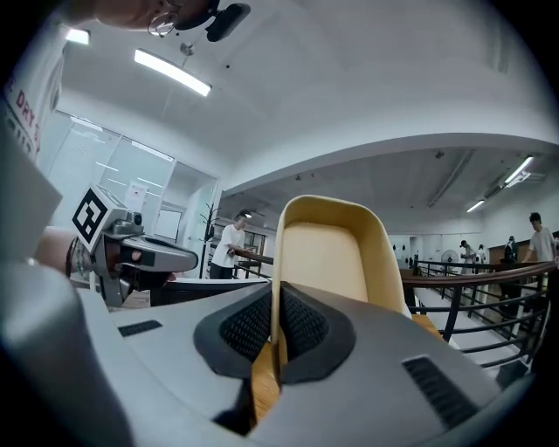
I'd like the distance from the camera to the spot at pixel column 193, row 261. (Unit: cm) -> around 16.2 centimeters
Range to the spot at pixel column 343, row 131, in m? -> around 1.182 meters
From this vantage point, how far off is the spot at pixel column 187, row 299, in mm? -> around 266 millimeters
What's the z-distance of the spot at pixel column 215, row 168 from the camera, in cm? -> around 260.0 centimeters
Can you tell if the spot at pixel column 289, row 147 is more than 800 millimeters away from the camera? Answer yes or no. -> yes
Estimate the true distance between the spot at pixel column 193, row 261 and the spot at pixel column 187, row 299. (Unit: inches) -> around 8.2 inches
